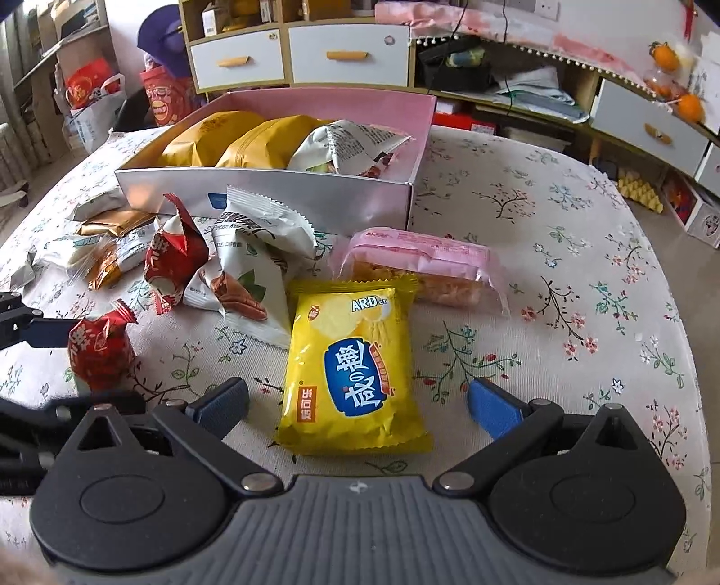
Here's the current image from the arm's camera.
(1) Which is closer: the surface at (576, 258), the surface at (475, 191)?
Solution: The surface at (576, 258).
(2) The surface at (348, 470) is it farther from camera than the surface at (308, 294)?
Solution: No.
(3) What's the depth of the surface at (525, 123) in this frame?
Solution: Approx. 80.1 centimetres.
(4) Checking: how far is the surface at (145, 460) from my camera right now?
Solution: Approx. 5.4 centimetres.
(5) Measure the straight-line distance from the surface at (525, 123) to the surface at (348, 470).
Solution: Approx. 104.3 centimetres.
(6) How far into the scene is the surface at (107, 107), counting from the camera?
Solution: Approx. 103.6 centimetres.
